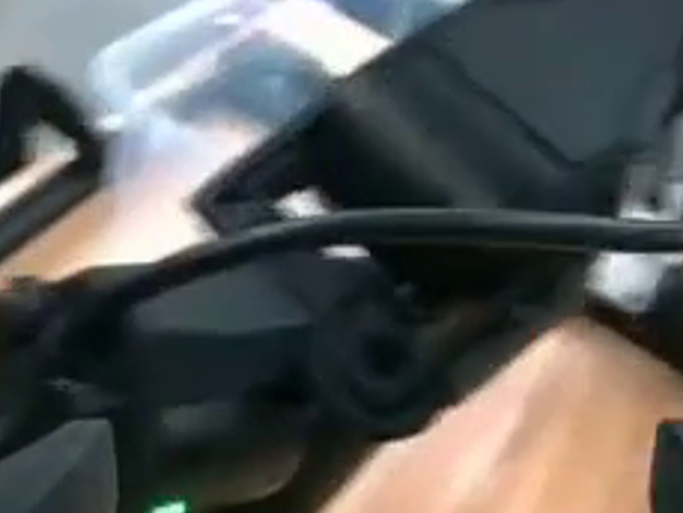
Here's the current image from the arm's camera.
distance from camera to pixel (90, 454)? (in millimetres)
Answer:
around 94mm
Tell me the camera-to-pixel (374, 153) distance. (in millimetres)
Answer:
around 235mm
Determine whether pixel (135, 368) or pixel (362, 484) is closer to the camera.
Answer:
pixel (135, 368)
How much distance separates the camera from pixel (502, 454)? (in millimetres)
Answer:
around 557mm
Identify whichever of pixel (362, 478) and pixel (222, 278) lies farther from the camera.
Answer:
pixel (362, 478)
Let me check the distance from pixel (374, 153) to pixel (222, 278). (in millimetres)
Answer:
around 49mm
